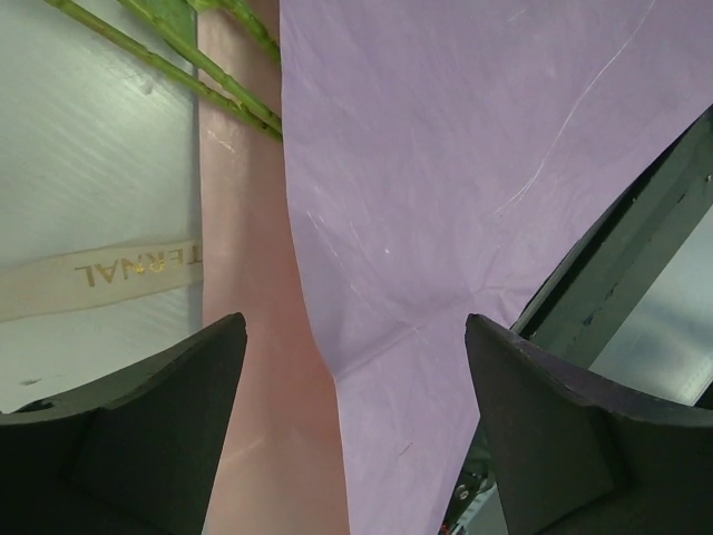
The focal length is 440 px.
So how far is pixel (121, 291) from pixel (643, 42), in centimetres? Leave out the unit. 37.5
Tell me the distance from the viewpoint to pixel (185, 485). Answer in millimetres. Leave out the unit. 99
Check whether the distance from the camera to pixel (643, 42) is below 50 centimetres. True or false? true
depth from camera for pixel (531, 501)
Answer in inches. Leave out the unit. 3.7
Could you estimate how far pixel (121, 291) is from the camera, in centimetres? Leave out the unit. 19.0
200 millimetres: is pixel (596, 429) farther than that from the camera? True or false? false
